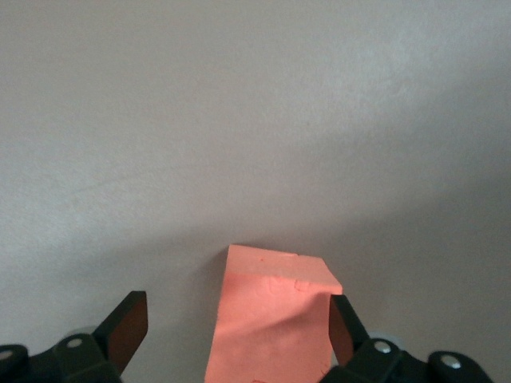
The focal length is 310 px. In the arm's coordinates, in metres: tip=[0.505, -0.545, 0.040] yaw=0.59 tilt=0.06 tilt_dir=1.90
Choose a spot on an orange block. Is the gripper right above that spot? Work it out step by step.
Orange block: at (270, 339)
Where the gripper would land: (238, 311)
Offset right in the image ~ 0.016 m
Offset up in the image ~ -0.008 m
Image right, in the arm's axes = (cos(yaw), sin(yaw)) = (cos(0.59), sin(0.59)) = (0.831, 0.556)
Image up, in the arm's axes = (-sin(yaw), cos(yaw)) = (-0.556, 0.831)
Move = offset right * image right + offset up * image up = 0.016 * (0.831, 0.556) + (-0.008) * (-0.556, 0.831) = (0.018, 0.002) m
Target = tip + move = (0.505, -0.545) + (0.018, 0.002) = (0.523, -0.543) m
Distance to move = sqrt(0.018**2 + 0.002**2) = 0.018 m
Lined up (within 0.02 m)? 0.018 < 0.02, so yes
